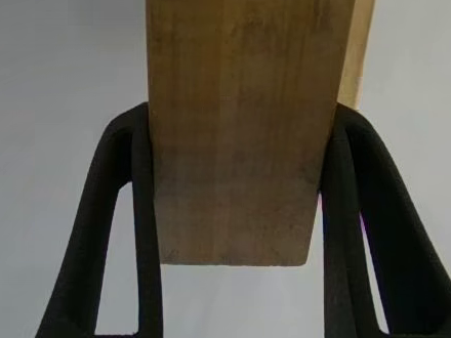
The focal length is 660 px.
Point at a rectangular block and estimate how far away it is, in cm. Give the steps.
Pixel: (254, 182)
Opposite edges: (149, 98), (335, 98)
Size in the image = 335 - 149 = 186 px
True size ~ 3.4 cm
Distance from the camera = focal length * true size / size in the image = 660 * 3.4 / 186 = 12.1 cm
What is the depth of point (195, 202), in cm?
13.7
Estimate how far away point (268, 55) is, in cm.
11.7
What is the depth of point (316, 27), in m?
0.11
